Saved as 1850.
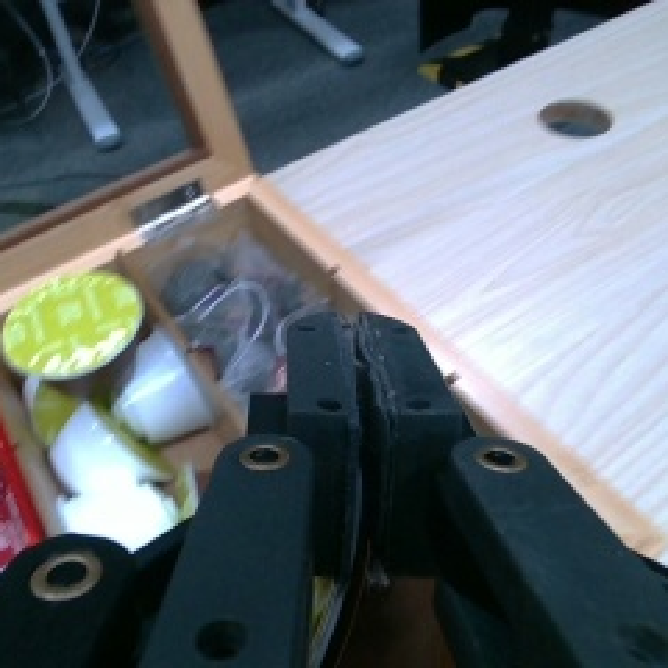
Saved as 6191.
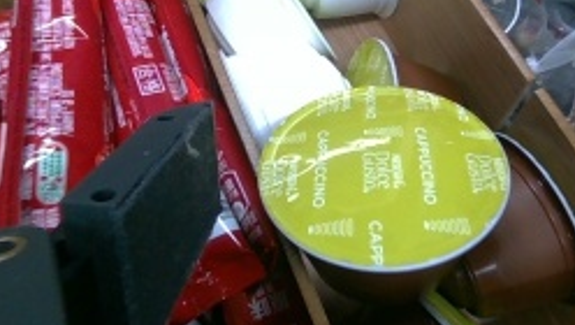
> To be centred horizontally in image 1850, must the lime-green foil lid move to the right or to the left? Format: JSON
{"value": "right"}
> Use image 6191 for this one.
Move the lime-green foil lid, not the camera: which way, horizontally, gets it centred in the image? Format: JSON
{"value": "left"}
